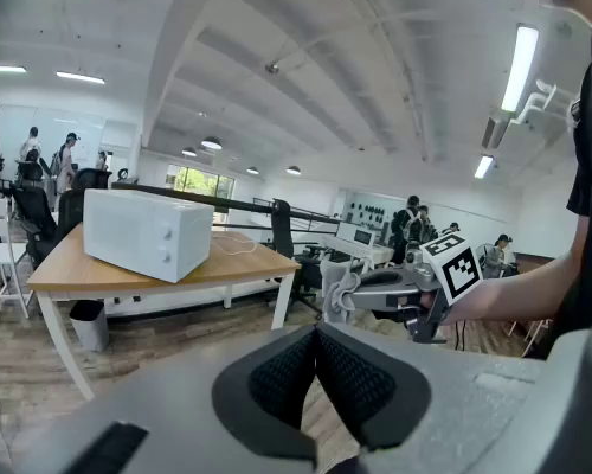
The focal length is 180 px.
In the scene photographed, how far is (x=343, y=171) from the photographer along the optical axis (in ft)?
19.634

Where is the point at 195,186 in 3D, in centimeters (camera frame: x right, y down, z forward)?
(-345.8, -170.3, 572.6)

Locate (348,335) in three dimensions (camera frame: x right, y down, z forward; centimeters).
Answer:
(2.8, 5.4, 8.8)

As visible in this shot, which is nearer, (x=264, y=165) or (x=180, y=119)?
(x=180, y=119)

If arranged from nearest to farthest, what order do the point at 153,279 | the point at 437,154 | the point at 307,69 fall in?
the point at 153,279, the point at 307,69, the point at 437,154

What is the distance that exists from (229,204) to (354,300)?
5.283ft

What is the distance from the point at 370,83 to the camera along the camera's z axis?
2469 mm

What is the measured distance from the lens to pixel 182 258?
57.5 centimetres

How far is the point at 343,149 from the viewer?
587.5 centimetres

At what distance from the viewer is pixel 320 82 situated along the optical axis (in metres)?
2.910

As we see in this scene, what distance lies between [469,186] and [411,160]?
6.266ft

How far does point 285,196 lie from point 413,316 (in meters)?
6.893

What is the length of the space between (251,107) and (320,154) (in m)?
3.106

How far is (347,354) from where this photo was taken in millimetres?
75

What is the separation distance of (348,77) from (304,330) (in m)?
3.948

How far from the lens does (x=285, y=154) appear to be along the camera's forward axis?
6.556 metres

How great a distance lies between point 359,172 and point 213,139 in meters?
4.587

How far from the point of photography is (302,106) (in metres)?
3.742

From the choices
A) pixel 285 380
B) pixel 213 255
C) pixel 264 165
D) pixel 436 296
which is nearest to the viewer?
pixel 285 380

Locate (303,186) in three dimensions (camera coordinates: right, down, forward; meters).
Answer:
(0.273, -1.909, 6.645)

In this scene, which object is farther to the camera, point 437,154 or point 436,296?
point 437,154

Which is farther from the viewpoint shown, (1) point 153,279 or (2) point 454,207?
(2) point 454,207

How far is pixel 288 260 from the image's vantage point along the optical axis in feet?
3.744
